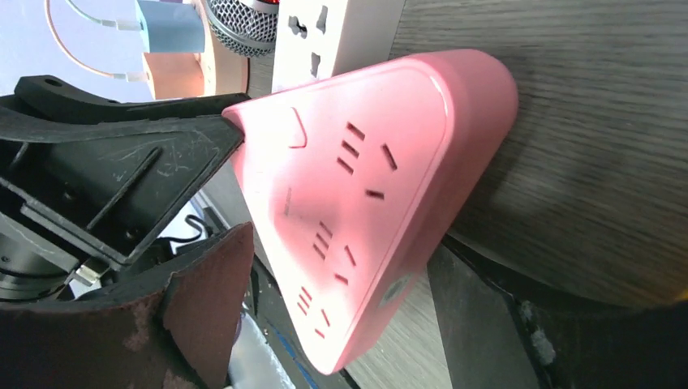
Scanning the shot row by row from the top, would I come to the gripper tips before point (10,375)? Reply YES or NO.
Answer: YES
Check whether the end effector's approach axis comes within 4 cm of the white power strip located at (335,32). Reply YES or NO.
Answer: NO
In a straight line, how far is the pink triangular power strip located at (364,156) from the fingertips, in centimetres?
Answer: Approximately 5.7 cm
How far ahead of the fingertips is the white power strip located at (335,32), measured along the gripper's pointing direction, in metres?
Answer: Approximately 0.057 m
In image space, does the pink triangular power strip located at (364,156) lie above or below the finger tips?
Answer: Above
